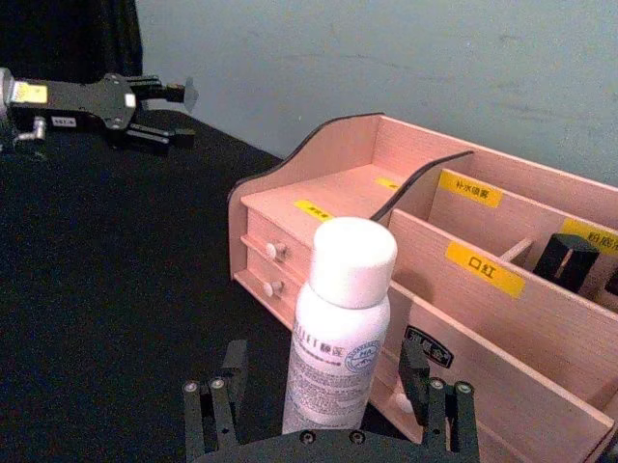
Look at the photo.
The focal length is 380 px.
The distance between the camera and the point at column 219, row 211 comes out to 47cm.
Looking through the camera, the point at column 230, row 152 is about 65cm away.
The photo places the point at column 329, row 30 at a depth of 51cm.
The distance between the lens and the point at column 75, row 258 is 36cm.
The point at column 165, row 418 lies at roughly 23cm from the camera.
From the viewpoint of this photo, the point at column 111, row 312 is 31cm away.
